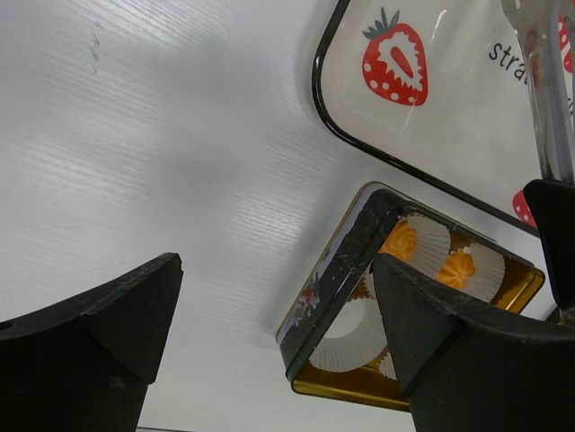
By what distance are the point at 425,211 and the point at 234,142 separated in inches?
5.40

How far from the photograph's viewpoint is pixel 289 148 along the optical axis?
0.807 ft

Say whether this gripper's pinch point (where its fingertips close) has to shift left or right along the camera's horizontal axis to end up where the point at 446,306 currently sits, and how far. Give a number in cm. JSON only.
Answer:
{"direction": "right", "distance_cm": 4.5}

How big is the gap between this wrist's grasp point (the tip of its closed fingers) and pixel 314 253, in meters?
0.141

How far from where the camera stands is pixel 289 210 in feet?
0.871

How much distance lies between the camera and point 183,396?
1.035 ft

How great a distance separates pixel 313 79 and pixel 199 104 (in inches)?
2.84

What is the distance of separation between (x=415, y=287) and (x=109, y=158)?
0.199 m

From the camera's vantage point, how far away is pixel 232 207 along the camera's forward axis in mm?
253

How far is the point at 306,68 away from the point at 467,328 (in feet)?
0.647

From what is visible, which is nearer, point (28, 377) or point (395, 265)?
point (28, 377)

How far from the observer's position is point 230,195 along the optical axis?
0.818 ft

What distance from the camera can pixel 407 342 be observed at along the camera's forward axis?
10.9 centimetres

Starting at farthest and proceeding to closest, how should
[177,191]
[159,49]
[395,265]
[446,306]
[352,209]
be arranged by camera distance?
[352,209] → [177,191] → [159,49] → [395,265] → [446,306]

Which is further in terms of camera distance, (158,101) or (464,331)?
(158,101)

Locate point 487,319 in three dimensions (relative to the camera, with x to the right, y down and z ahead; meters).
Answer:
(0.043, 0.022, 0.076)

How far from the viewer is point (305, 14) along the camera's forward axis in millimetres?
213

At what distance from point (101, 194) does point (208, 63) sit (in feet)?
0.356

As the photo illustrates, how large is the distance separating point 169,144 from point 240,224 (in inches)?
2.94

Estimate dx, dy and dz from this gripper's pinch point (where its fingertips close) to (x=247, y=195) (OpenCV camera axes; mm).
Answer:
(-25, -34, 103)

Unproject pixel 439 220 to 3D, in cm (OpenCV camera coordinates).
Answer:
(10.3, -0.1, 24.1)

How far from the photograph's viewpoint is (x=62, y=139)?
0.683ft

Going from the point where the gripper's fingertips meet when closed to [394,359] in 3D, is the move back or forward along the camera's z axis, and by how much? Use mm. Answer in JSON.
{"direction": "back", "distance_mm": 28}

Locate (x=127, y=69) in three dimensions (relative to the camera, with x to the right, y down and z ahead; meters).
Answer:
(-0.095, -0.087, 0.202)

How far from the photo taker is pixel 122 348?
3.82 inches

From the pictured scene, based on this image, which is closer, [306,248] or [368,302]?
[306,248]

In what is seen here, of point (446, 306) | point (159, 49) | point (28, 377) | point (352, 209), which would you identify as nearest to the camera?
point (28, 377)
